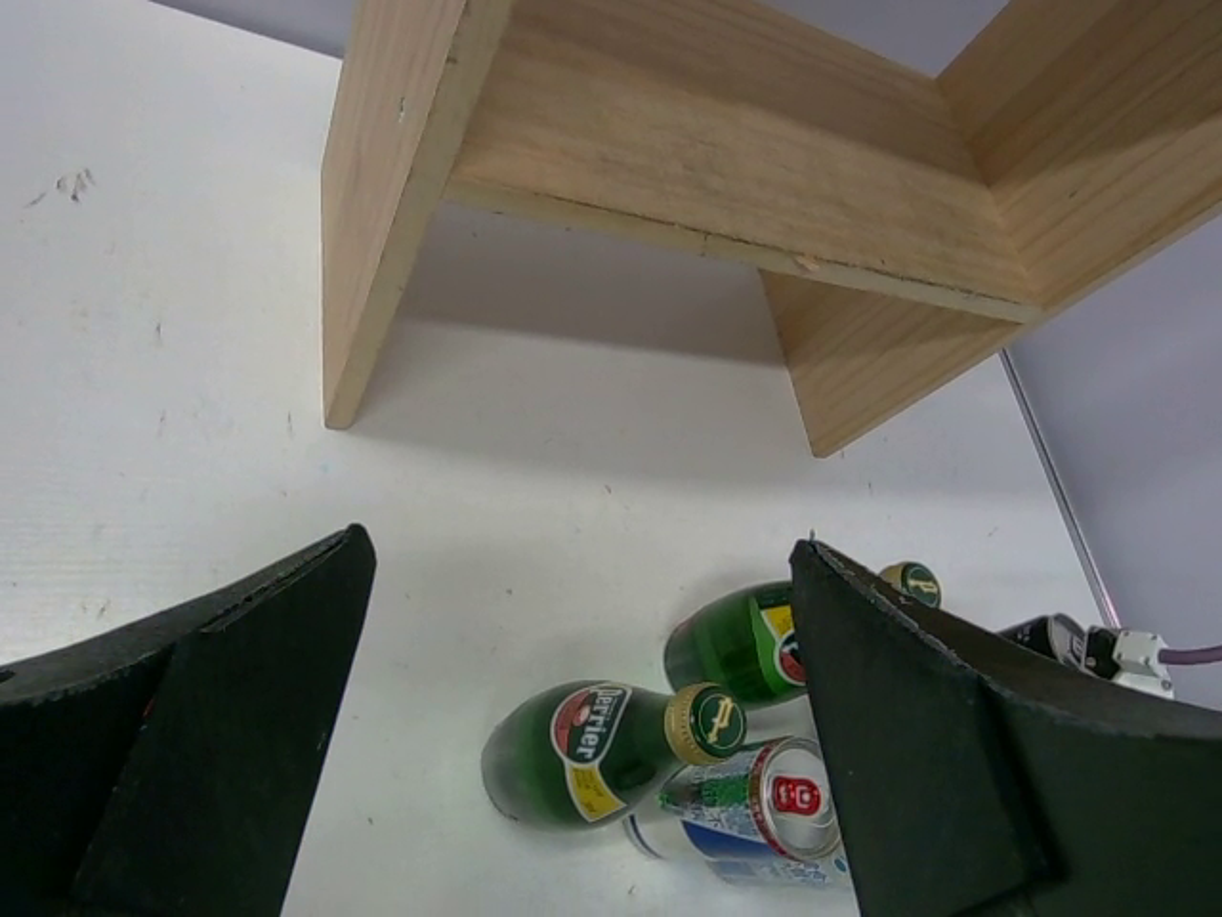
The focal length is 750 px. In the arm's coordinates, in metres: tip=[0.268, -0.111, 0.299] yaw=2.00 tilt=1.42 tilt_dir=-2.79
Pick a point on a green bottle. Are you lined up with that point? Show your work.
Green bottle: pixel (583, 749)
Spot straight below the gripper: (333, 749)
Offset right in the picture ~ 0.084 m
Offset up in the picture ~ -0.008 m
Picture right, in the arm's axes = (cos(yaw), sin(yaw)) = (cos(2.00), sin(2.00)) = (-0.416, 0.909)
Picture up, in the arm's axes = (-sin(yaw), cos(yaw)) = (-0.909, -0.416)
Move = offset right * picture right + offset up * picture up = 0.084 * (-0.416, 0.909) + (-0.008) * (-0.909, -0.416) = (-0.028, 0.080) m
New position = tip + move = (0.268, -0.111) + (-0.028, 0.080) = (0.240, -0.031) m
Length of the move = sqrt((-0.028)**2 + 0.080**2) = 0.085 m
Lined up (within 0.02 m)? 0.085 >= 0.02, so no
